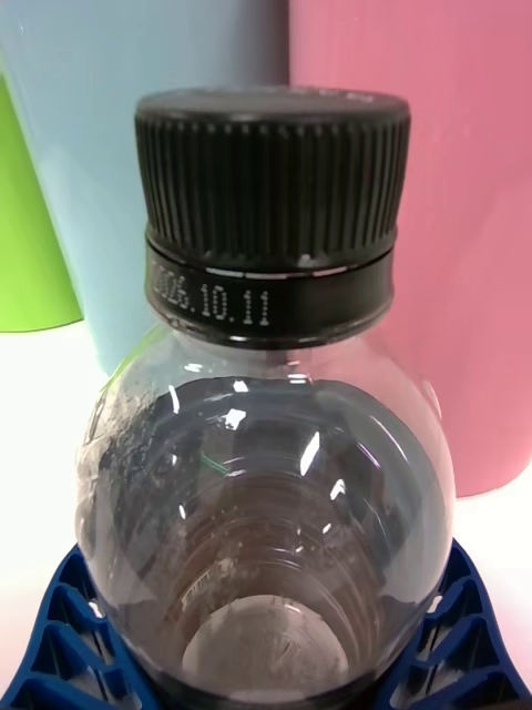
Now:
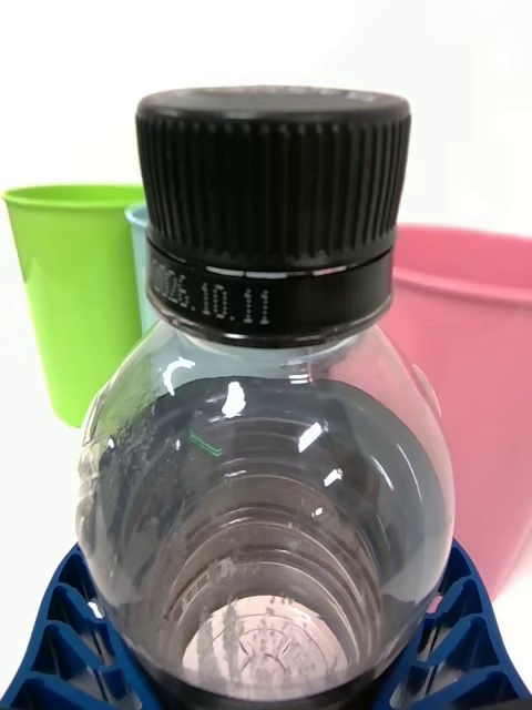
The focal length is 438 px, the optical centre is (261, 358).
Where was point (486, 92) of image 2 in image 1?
out of view
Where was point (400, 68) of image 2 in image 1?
out of view
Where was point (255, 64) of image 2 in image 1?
out of view
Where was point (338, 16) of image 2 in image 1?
out of view
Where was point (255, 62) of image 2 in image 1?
out of view
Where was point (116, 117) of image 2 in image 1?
out of view
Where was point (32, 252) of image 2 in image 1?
out of view
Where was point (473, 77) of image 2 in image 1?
out of view
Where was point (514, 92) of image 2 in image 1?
out of view
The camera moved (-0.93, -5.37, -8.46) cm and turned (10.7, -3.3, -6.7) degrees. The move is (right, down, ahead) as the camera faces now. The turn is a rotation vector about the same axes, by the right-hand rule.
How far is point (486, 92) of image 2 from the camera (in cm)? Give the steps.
Same point in image 1: out of view, so can't triangulate
Estimated depth ≈ 29.2 cm
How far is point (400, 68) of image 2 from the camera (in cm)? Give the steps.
Same point in image 1: out of view, so can't triangulate
Estimated depth ≈ 31.4 cm
